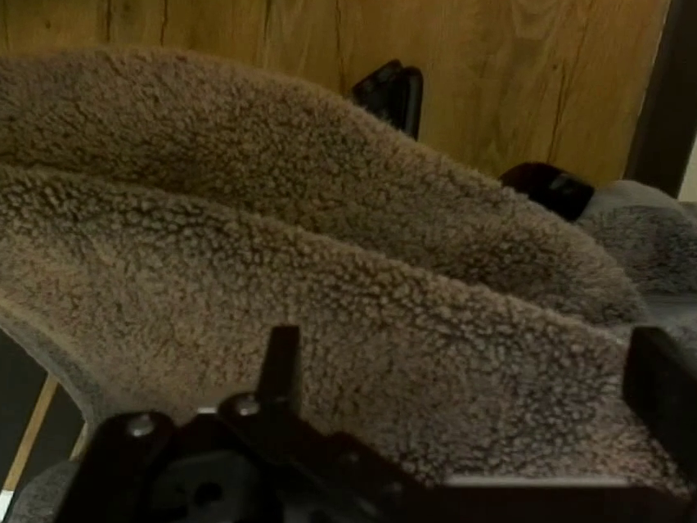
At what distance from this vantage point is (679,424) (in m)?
0.13

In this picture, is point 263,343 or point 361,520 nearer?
point 361,520

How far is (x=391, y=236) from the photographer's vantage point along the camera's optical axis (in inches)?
8.21

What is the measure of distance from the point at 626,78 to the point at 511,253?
2.135 feet

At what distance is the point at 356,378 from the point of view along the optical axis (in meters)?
0.18

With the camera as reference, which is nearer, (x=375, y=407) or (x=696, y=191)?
(x=375, y=407)

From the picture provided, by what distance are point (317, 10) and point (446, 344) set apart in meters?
0.60

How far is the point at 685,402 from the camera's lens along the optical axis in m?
0.13

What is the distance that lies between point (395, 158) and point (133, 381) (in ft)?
0.40

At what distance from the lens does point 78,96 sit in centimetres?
22.1

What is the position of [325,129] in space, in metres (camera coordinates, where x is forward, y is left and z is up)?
(0.213, 0.008, 0.047)

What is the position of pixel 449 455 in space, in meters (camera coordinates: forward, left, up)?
(0.171, -0.029, -0.056)

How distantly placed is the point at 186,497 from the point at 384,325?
7.8 centimetres

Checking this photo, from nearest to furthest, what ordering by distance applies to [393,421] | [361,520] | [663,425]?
[361,520]
[663,425]
[393,421]

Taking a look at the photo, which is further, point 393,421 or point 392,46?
point 392,46

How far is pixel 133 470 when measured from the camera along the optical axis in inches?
3.75

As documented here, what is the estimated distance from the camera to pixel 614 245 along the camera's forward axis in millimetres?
244

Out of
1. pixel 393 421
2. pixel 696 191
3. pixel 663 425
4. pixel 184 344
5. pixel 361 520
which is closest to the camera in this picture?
pixel 361 520

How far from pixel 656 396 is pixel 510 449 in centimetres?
4.1

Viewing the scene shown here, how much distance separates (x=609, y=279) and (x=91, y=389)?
19.5cm

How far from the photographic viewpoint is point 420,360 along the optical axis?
17.1cm

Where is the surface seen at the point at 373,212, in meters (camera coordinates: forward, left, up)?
(0.211, -0.009, 0.017)

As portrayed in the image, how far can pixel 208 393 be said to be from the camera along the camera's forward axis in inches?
8.04
